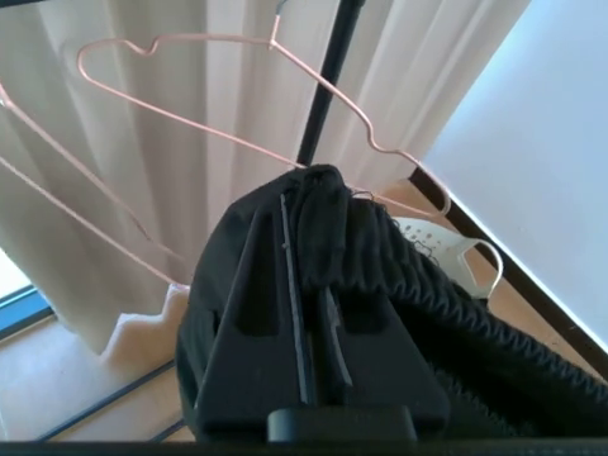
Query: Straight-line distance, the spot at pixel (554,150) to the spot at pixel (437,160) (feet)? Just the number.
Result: 1.4
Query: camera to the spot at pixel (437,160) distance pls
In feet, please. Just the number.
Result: 5.5
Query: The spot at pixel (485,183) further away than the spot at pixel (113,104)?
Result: Yep.
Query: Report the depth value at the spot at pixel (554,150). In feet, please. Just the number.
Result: 4.3
